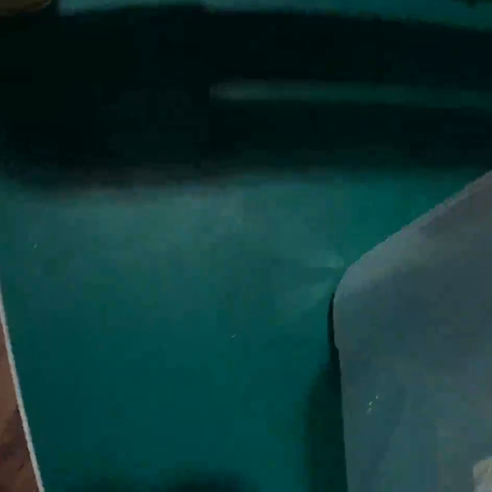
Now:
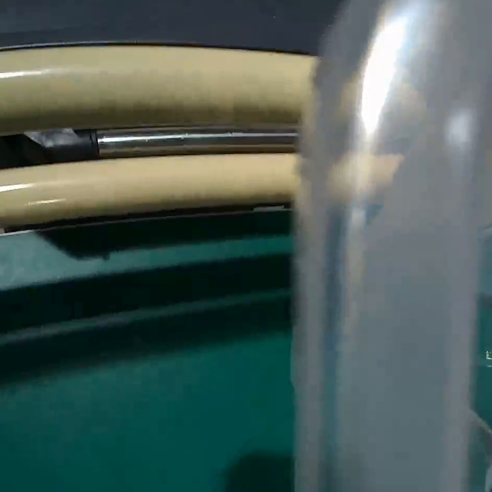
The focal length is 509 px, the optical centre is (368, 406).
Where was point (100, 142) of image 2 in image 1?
out of view
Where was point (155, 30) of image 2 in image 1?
out of view
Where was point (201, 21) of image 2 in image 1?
out of view
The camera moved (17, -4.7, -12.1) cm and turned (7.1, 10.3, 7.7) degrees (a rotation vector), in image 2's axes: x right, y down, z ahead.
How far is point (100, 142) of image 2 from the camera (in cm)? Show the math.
Same point in image 1: out of view, so can't triangulate
Estimated depth ≈ 25.9 cm
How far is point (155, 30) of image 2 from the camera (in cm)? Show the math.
Same point in image 1: out of view, so can't triangulate
Estimated depth ≈ 31.8 cm
